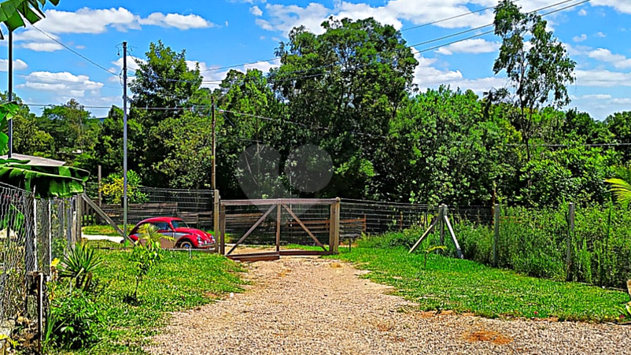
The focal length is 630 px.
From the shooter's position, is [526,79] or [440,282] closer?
[440,282]

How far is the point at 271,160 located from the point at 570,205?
1794cm

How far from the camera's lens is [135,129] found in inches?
1427

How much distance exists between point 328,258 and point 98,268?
26.0 ft

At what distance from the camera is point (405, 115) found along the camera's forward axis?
26.5 m

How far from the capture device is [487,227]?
16.7 metres

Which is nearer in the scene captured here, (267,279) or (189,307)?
(189,307)

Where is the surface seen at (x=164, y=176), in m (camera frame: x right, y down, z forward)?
(-8.19, -0.04, 34.02)

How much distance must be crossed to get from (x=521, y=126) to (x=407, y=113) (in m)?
5.02

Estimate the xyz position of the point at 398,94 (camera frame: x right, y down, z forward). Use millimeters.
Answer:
(3516, -3543, 27117)

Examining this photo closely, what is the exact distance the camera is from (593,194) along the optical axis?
26215 millimetres

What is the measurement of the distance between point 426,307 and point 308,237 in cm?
1048

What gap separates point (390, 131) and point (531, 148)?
615cm

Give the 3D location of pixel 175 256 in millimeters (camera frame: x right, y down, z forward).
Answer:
(-3236, 1823, 14497)

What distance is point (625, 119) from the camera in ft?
154

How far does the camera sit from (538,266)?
13887mm

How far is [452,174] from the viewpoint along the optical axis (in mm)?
26356

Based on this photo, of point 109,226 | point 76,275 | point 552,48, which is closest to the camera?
point 76,275

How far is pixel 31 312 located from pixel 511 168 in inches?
951

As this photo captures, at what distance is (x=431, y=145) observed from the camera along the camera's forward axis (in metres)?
26.3

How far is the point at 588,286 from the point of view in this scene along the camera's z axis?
1222 centimetres

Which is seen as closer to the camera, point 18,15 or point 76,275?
point 18,15

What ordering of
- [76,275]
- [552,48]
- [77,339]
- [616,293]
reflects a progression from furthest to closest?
[552,48]
[616,293]
[76,275]
[77,339]
